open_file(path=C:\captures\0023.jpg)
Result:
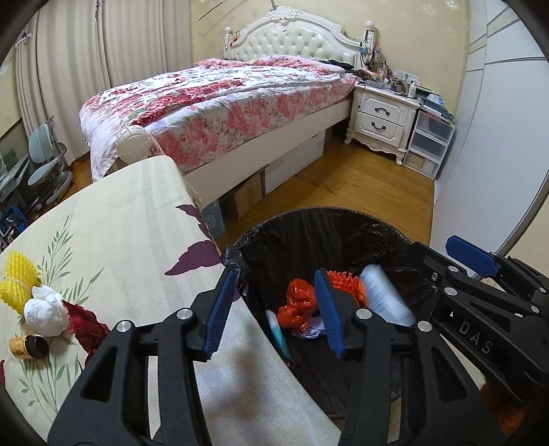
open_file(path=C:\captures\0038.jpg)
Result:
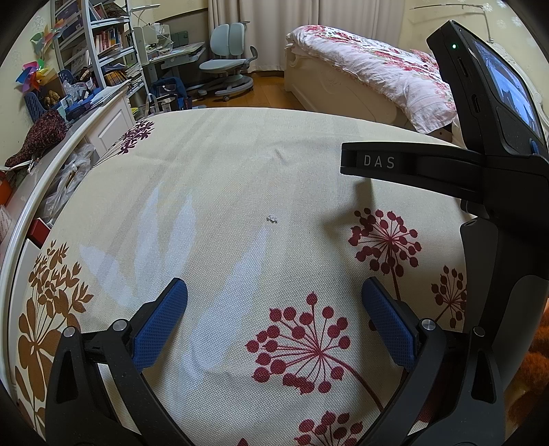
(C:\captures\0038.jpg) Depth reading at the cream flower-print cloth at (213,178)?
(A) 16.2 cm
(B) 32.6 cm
(A)
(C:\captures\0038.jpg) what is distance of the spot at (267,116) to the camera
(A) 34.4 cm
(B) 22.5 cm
(B)
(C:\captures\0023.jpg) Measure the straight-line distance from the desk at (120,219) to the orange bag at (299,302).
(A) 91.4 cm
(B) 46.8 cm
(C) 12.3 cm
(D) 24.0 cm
(D)
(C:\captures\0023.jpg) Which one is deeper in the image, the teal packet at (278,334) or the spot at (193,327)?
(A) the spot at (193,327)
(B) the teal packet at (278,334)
(B)
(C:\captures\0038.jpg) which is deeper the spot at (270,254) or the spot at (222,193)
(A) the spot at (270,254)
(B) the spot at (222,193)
(B)
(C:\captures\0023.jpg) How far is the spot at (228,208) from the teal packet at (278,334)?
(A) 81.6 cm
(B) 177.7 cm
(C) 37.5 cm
(A)
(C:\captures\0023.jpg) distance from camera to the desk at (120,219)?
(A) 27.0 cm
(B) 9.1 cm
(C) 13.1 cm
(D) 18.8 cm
(D)
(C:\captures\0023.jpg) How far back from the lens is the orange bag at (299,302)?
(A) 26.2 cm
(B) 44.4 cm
(A)
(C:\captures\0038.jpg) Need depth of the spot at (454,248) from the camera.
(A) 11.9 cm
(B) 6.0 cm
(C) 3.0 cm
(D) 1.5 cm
(A)
